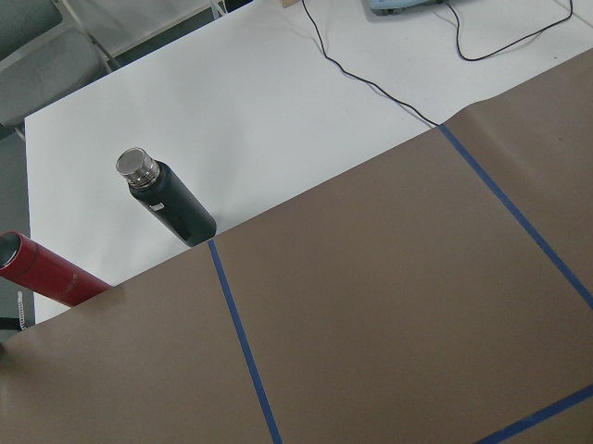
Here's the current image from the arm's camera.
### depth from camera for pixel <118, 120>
40.4 in

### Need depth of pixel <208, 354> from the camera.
23.1 in

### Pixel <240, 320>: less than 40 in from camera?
Yes

